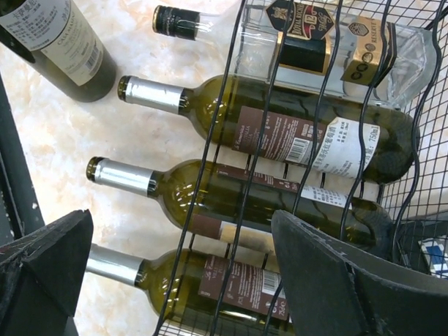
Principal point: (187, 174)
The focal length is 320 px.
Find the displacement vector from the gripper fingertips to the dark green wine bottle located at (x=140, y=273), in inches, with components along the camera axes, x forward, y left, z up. (6.2, 1.6, -3.0)
